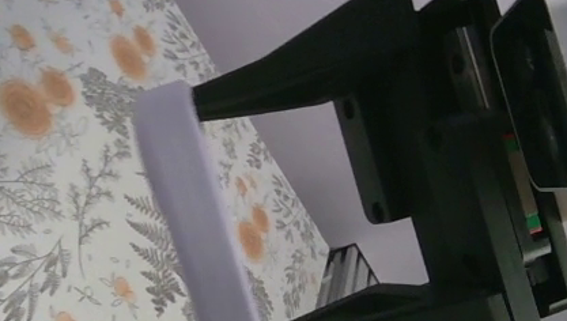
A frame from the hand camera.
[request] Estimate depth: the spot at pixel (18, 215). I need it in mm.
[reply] 321 mm
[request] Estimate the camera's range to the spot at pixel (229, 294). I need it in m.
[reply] 0.111 m
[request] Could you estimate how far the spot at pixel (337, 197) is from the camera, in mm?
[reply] 737 mm
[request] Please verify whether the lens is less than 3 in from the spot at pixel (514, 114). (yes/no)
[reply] no
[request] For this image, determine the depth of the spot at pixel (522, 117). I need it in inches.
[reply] 6.3 in
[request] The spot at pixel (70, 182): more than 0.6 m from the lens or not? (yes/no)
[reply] no
